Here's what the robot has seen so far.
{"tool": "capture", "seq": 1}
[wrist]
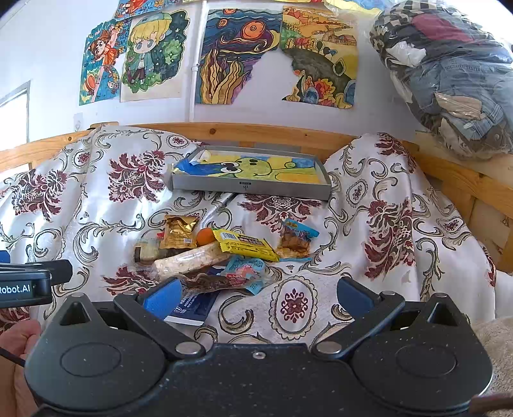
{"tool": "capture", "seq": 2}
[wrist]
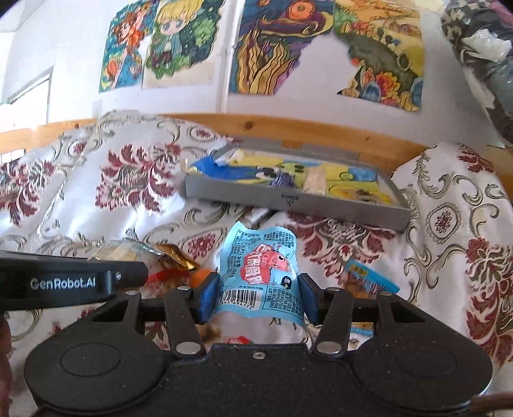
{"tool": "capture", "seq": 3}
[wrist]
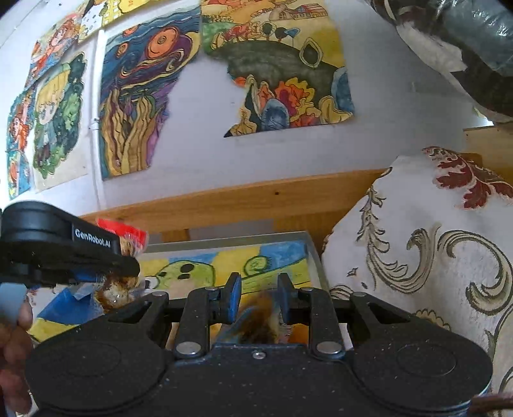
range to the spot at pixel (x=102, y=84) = 40 centimeters.
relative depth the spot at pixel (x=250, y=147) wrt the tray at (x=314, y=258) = 12 centimeters.
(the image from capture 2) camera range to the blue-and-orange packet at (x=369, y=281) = 25 centimeters.
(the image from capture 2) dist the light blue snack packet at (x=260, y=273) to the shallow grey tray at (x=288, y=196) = 21 centimeters.
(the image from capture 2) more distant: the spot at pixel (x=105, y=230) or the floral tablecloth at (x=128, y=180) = The floral tablecloth at (x=128, y=180).
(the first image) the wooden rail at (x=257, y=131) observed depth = 70 centimeters.
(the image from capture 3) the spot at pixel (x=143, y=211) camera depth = 38 centimeters.
